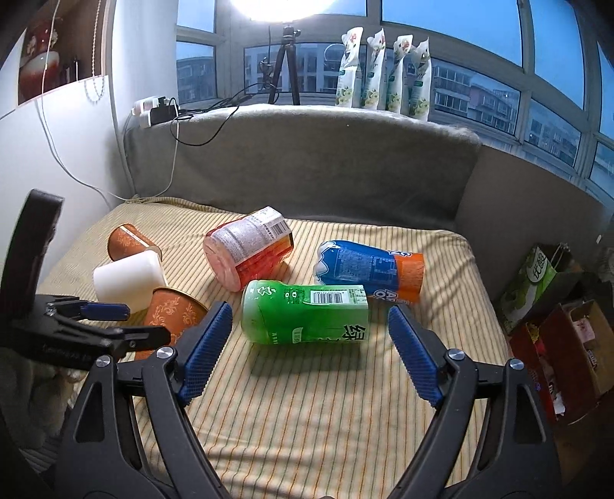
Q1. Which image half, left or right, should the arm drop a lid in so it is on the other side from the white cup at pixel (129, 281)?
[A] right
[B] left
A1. [A]

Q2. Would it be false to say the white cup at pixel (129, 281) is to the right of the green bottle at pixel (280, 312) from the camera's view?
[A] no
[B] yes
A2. [B]

